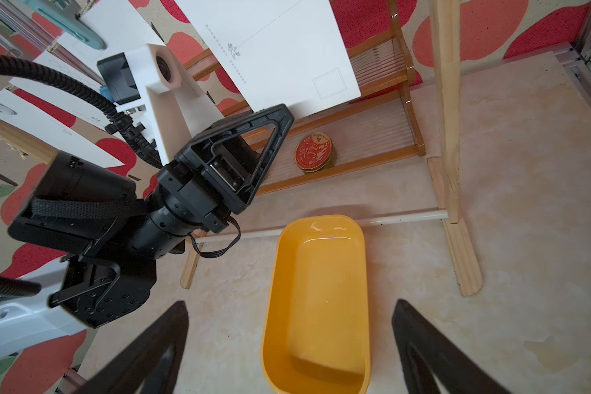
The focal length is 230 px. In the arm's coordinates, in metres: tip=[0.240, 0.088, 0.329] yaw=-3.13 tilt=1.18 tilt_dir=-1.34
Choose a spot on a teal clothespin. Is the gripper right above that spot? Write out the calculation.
Teal clothespin: pixel (59, 10)
Where the gripper would land: (393, 356)
Error right in the picture ≈ -0.132 m
Error up in the picture ≈ 0.182 m
Picture right, in the arm's axes = (cos(yaw), sin(yaw)) = (cos(-3.13), sin(-3.13)) = (-1.000, -0.012)
Picture up, in the arm's axes = (-sin(yaw), cos(yaw)) = (0.012, -1.000)
Move = error right · picture right + error up · picture up = -0.132 · (-1.000, -0.012) + 0.182 · (0.012, -1.000) = (0.134, -0.180) m
Target = tip + move = (0.240, 0.088) + (0.134, -0.180) = (0.374, -0.092) m
Distance to move = √(0.134² + (-0.180)²) = 0.224 m
Lined up (within 0.02 m)? 0.224 ≥ 0.02, so no
